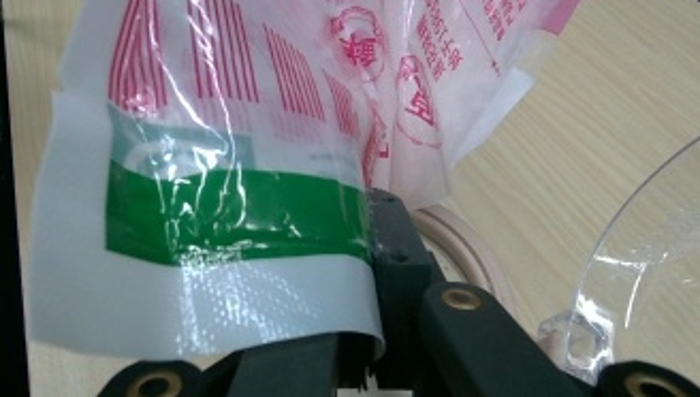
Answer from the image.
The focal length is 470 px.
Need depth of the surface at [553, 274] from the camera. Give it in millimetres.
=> 255
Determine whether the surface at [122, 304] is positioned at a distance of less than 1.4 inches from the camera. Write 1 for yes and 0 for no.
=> 0
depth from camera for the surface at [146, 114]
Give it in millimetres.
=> 74
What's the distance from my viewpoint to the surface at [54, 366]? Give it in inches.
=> 7.4
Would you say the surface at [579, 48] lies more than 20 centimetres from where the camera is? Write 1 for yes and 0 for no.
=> 1
